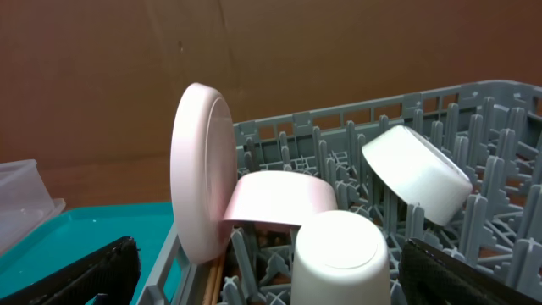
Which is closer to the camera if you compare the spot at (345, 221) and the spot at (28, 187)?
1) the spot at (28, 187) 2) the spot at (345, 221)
2) the spot at (345, 221)
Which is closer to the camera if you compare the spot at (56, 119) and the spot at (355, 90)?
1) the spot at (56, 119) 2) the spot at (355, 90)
2) the spot at (355, 90)
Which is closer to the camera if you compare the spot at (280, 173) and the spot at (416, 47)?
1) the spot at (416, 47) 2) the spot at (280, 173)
2) the spot at (280, 173)
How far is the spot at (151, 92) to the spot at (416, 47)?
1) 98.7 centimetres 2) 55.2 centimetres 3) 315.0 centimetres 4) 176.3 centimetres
2) 55.2 centimetres
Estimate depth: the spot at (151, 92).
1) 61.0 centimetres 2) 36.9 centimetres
1) 61.0 centimetres
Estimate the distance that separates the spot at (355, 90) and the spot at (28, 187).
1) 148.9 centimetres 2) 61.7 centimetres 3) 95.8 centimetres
2) 61.7 centimetres
